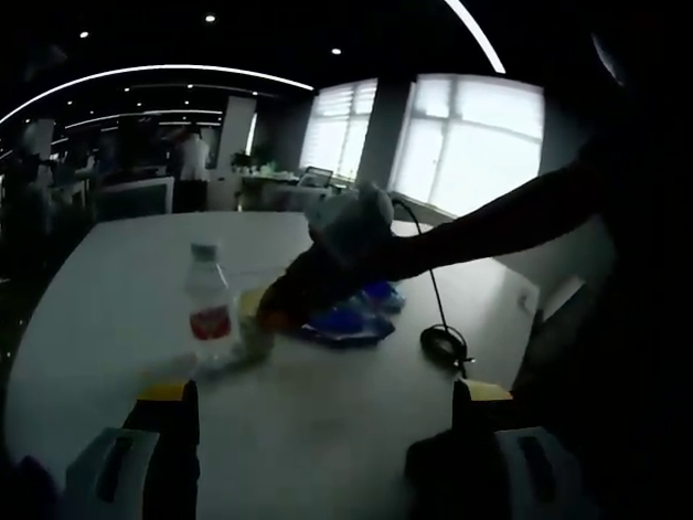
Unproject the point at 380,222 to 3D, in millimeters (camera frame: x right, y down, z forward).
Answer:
(34, -38, 235)

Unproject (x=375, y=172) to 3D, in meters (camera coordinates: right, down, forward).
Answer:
(0.401, -1.187, 3.016)

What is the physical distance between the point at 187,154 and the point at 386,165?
2.62m

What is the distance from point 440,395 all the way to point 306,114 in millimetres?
5062

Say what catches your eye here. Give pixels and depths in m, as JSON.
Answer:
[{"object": "blue packet", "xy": [348, 321], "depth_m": 0.429}, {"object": "cup", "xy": [252, 316], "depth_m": 0.285}]

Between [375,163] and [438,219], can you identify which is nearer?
[438,219]

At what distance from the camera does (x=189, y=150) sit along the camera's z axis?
2.25 metres

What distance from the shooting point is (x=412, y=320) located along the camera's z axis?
1.528ft

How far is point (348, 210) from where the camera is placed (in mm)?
225

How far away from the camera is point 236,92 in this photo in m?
3.73

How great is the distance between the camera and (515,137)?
61.09 inches

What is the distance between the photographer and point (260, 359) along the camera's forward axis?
0.998 ft

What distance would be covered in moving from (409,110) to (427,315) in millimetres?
2900

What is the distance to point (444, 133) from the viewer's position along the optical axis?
2.20 meters

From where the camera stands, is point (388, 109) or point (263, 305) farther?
point (388, 109)

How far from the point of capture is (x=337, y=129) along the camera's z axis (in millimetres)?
3587

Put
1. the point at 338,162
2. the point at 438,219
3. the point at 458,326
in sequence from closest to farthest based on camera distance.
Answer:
the point at 458,326 → the point at 438,219 → the point at 338,162

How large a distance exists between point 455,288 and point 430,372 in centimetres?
46.7
